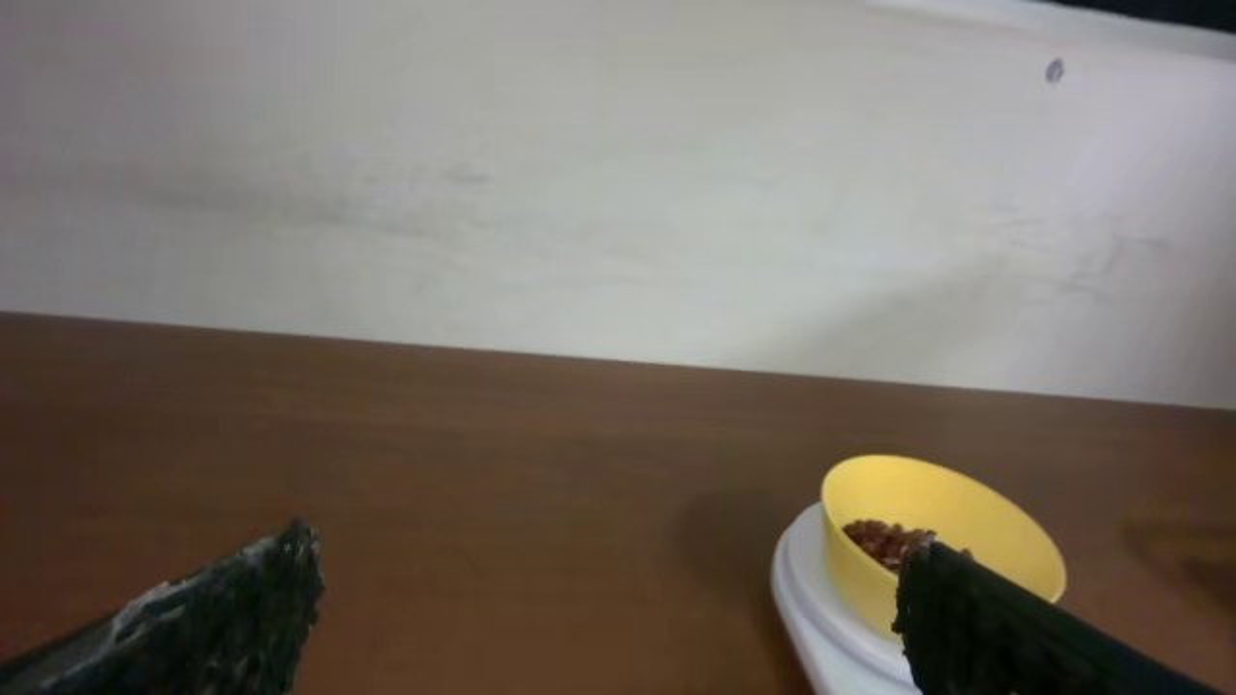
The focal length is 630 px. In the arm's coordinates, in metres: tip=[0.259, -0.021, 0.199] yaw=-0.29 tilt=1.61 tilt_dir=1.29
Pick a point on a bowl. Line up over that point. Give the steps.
Bowl: pixel (885, 489)
Going straight down, the gripper lands: below the image
Error right in the image ≈ 0.184 m
Error up in the image ≈ 0.246 m
Image right, in the arm's axes = (cos(yaw), sin(yaw)) = (cos(-0.29), sin(-0.29)) = (0.958, -0.286)
Image up, in the arm's axes = (-sin(yaw), cos(yaw)) = (0.286, 0.958)
Move = error right × image right + error up × image up = 0.184 × (0.958, -0.286) + 0.246 × (0.286, 0.958) = (0.247, 0.183) m
New position = tip + move = (0.259, -0.021) + (0.247, 0.183) = (0.506, 0.162) m
Length of the move = √(0.247² + 0.183²) = 0.307 m
Lined up to begin with (within 0.02 m)? 0.307 ≥ 0.02, so no
